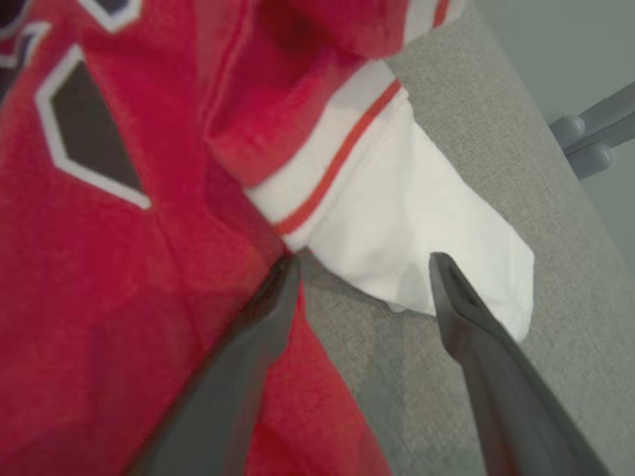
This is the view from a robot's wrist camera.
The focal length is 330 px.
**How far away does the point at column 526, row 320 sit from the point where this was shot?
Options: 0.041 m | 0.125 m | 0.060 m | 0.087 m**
0.125 m

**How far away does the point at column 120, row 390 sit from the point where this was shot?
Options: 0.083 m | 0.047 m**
0.083 m

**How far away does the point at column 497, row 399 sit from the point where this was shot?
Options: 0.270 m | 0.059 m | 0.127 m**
0.059 m

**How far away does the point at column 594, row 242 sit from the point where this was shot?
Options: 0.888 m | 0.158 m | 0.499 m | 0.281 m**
0.158 m

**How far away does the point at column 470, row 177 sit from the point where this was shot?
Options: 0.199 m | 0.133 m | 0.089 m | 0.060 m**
0.133 m

